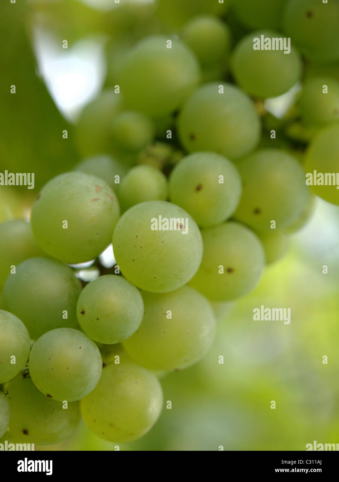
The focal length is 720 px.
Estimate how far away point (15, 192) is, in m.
0.143
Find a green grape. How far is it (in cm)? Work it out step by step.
Pixel: (172, 329)
Opposite edges: (137, 362), (206, 300)
Size in the image = √((206 − 137)² + (362 − 300)²) = 93 px
Actual size ≈ 1.4 cm
Distance = focal length × actual size ÷ size in the image = 720 × 1.4 ÷ 93 = 10.8 cm
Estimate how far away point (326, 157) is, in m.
0.120
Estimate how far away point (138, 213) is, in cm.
10.2
